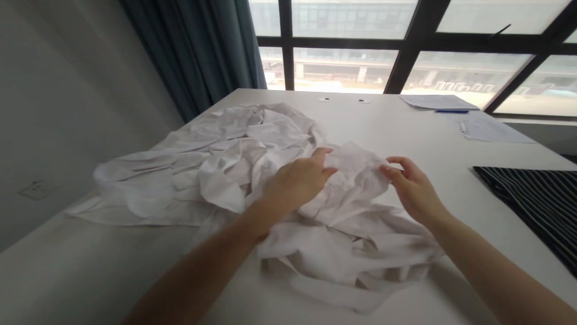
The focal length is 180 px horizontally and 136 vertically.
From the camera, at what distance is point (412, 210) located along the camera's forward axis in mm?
254

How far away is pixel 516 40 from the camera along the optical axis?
2.747ft

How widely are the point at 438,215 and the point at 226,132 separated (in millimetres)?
575

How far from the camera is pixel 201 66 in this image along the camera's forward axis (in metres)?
1.115

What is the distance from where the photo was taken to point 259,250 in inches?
8.55

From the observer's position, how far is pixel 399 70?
3.535 ft

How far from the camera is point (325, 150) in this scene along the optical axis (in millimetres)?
275

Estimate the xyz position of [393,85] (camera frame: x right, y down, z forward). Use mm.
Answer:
(758, -736, 1150)

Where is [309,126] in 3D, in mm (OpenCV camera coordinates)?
(74, -171, 616)

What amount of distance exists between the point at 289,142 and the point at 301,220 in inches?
11.36

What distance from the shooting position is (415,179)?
0.254 m

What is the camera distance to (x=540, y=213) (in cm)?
32.1

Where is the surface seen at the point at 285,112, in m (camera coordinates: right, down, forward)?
(-0.008, -0.246, 0.644)

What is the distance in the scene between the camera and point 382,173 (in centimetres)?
26.7

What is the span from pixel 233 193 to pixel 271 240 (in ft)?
0.473
